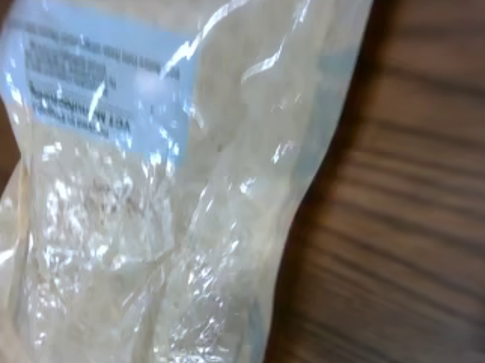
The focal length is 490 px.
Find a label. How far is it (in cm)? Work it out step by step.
Location: (92, 67)
Edge pixels: (81, 131), (114, 17)
Size in pixels = sqrt((114 - 81)**2 + (131 - 17)**2) = 119 px
Actual size ~ 3.6 cm
Depth = focal length * actual size / size in pixels = 490 * 3.6 / 119 = 14.8 cm
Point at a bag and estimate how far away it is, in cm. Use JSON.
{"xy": [175, 59], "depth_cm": 12.5}
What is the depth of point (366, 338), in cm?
12.8
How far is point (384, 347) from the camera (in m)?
0.125
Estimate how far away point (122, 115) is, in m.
0.141
